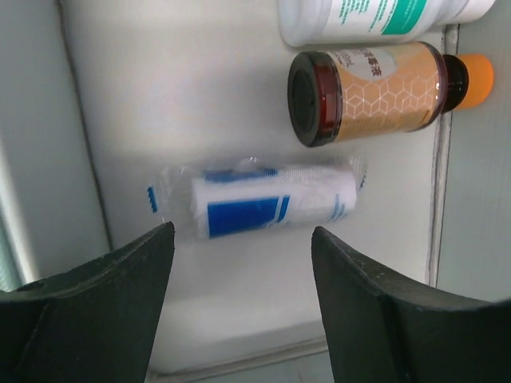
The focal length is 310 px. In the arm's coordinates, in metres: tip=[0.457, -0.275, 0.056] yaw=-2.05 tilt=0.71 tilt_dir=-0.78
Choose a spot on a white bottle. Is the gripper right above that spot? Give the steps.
White bottle: pixel (309, 21)
Where the gripper would land: (237, 224)
Offset right in the image ≈ 0.028 m
Offset up in the image ≈ 0.093 m
Image right, in the arm's axes = (cos(yaw), sin(yaw)) = (cos(-2.05), sin(-2.05)) = (-0.461, -0.887)
Image up, in the arm's axes = (-sin(yaw), cos(yaw)) = (0.887, -0.461)
Move = offset right · image right + offset up · image up = 0.028 · (-0.461, -0.887) + 0.093 · (0.887, -0.461) = (0.070, -0.068) m
Goal = tip + move = (0.457, -0.275) + (0.070, -0.068) = (0.527, -0.343) m
Distance to move = √(0.070² + (-0.068)²) = 0.098 m
Lined up (within 0.02 m)? 0.098 ≥ 0.02, so no
